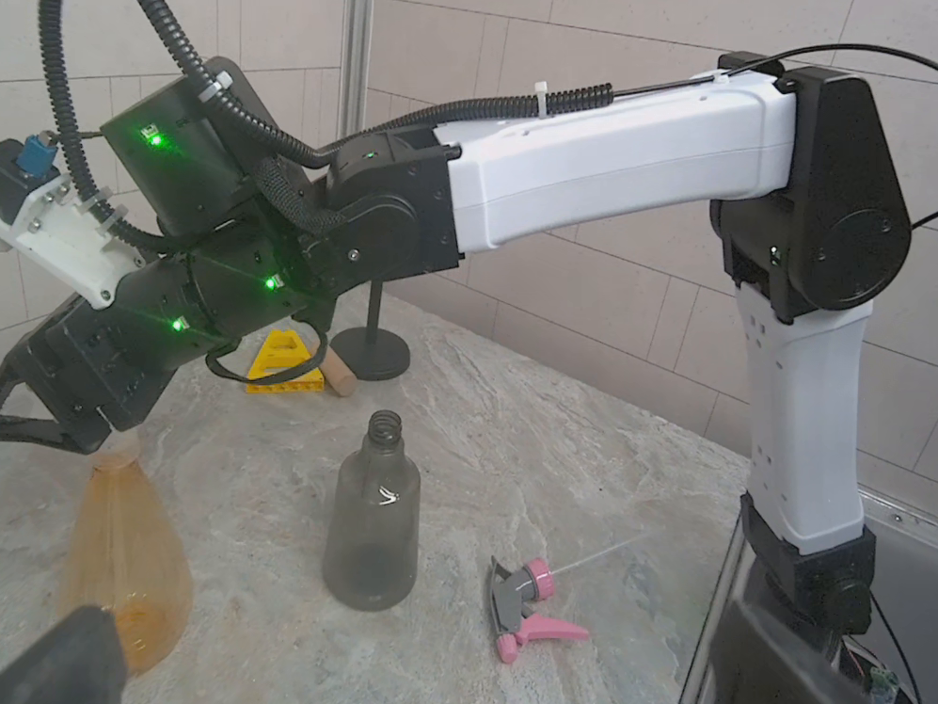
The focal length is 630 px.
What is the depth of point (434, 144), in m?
0.326
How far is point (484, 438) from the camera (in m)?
0.722
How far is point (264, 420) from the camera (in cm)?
70.4
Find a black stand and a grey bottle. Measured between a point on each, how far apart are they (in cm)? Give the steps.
Black stand: at (368, 346), depth ≈ 84.8 cm
Grey bottle: at (368, 562), depth ≈ 50.7 cm
Difference in the image plane ≈ 12.4 cm
Depth difference = 84.8 − 50.7 = 34.1 cm
Distance = √(difference in the image plane² + depth difference²) = √(12.4² + 34.1²) = 36.3 cm
